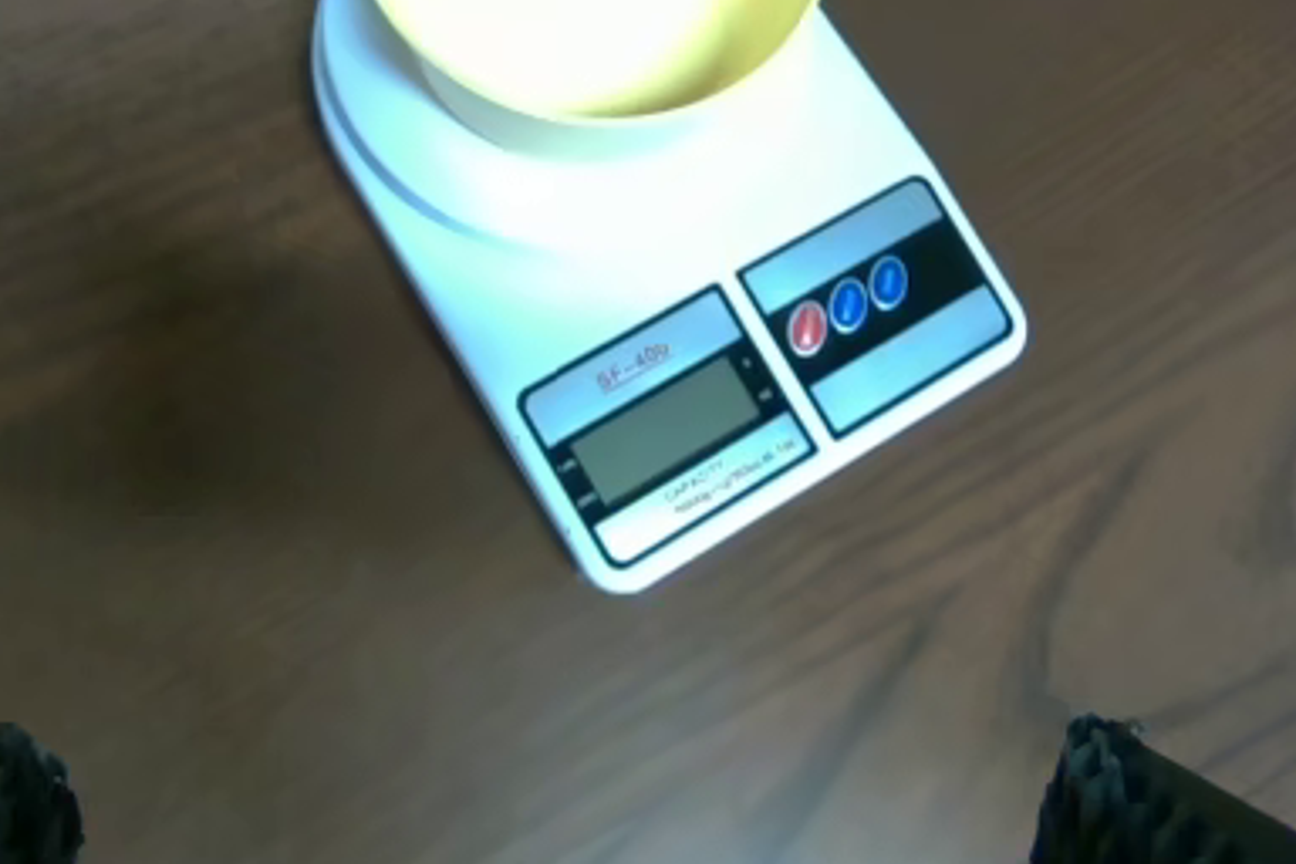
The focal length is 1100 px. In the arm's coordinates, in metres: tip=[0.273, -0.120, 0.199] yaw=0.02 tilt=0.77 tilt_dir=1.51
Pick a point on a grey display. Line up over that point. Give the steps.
Grey display: at (666, 437)
Where the gripper would land: (503, 778)
Offset right in the image ≈ 0.042 m
Offset up in the image ≈ 0.090 m
Image right, in the arm's axes = (cos(yaw), sin(yaw)) = (cos(0.02), sin(0.02)) = (1.000, 0.020)
Image up, in the arm's axes = (-sin(yaw), cos(yaw)) = (-0.020, 1.000)
Move = offset right · image right + offset up · image up = 0.042 · (1.000, 0.020) + 0.090 · (-0.020, 1.000) = (0.040, 0.091) m
Target = tip + move = (0.273, -0.120) + (0.040, 0.091) = (0.313, -0.029) m
Distance to move = √(0.040² + 0.091²) = 0.099 m
Already lined up (within 0.02 m)? 0.099 ≥ 0.02, so no
